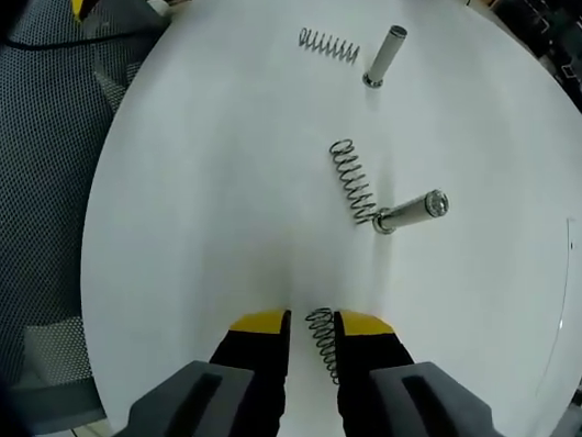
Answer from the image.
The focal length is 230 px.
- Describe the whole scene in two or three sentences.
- A gripper with yellow-and-black fingertips reaches down over a white surface, with a coiled spring between its fingers. Two more springs and two shiny metal pins are on the surface ahead of it. Dark grey mesh material is visible off to the left.
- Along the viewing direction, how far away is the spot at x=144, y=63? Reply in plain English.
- The spot at x=144, y=63 has a depth from the camera of 15.6 cm.
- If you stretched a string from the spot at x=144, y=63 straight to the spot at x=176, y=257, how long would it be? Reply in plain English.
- The distance from the spot at x=144, y=63 to the spot at x=176, y=257 is 19.1 cm.
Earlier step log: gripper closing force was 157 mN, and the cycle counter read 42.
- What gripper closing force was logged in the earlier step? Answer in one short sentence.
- The logged gripper closing force was 157 mN.
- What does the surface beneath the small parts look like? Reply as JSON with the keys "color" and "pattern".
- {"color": "white", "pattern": "plain"}
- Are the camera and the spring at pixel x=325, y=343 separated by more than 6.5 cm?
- Yes
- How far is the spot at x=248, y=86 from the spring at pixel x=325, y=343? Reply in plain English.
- The vector from the spot at x=248, y=86 to the spring at pixel x=325, y=343 has a length of 18.6 cm.
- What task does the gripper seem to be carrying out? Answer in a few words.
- Picking up or placing small parts
